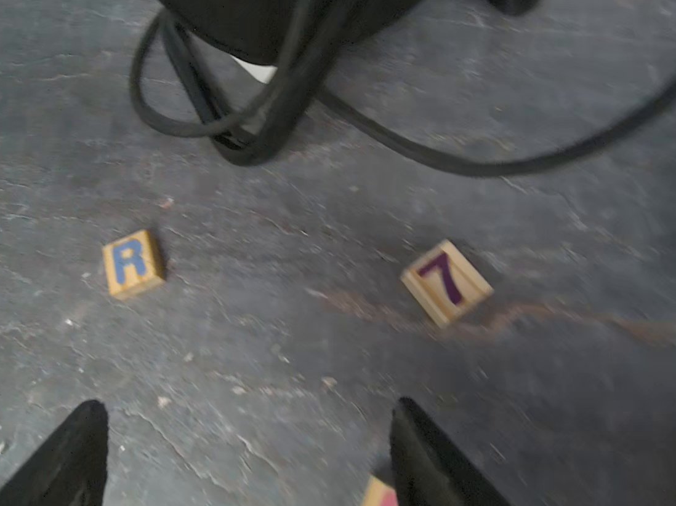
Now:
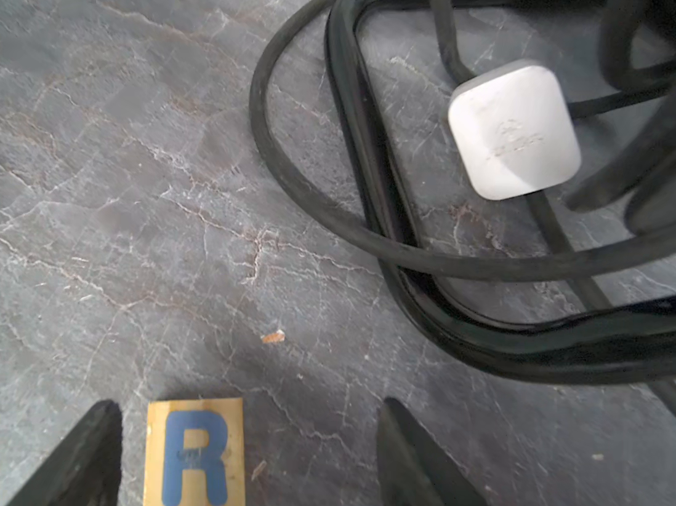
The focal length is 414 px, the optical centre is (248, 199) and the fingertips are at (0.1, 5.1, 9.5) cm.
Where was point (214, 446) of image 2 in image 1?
[136, 253]
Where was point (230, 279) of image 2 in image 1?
[139, 186]
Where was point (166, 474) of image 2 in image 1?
[116, 272]
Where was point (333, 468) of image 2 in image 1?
[208, 248]
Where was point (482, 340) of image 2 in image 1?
[250, 151]
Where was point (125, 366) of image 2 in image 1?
[96, 246]
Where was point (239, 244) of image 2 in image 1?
[141, 167]
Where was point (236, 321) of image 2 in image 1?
[146, 204]
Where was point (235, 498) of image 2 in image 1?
[150, 269]
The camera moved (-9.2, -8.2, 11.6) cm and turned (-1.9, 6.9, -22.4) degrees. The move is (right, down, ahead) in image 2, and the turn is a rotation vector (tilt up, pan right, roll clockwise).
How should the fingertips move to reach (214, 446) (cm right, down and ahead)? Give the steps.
Same point in image 1: (136, 253)
Lens distortion: small
Without the rotation = (136, 253) rotated by (1.9, -6.9, 22.4) degrees = (72, 183)
Shift in y = 183 - 446 = -263 px
Pixels from centre = 183 - 199 = -16 px
Depth = (focal length * move down - pixels from centre * move ahead) / shift = (414 * (-8.2) - (-16) * 11.6) / (-263) = (-3394.8 - (-185.6)) / (-263) = -3209.2 / (-263) = 12.2 cm
Right of the camera ≈ -1.0 cm
Down from the camera ≈ 6.8 cm
Offset = (right, down, depth) - fingertips = (-1.0, 6.8, 12.2) - (0.1, 5.1, 9.5) = (-1.1, 1.7, 2.7) cm
Would the fingertips close on that exact spot? no
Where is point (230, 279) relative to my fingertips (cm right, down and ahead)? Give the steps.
Same point in image 1: (139, 186)
Lens distortion: small
Without the rotation = (139, 186) rotated by (1.9, -6.9, 22.4) degrees = (101, 120)
Shift in y = 120 - 279 = -159 px
Pixels from centre = 120 - 199 = -79 px
Depth = (focal length * move down - pixels from centre * move ahead) / shift = (414 * (-8.2) - (-79) * 11.6) / (-159) = (-3394.8 - (-916.4)) / (-159) = -2478.4 / (-159) = 15.6 cm
Right of the camera ≈ -0.7 cm
Down from the camera ≈ 2.8 cm
Offset = (right, down, depth) - fingertips = (-0.7, 2.8, 15.6) - (0.1, 5.1, 9.5) = (-0.8, -2.3, 6.1) cm
Would the fingertips close on that exact spot? no
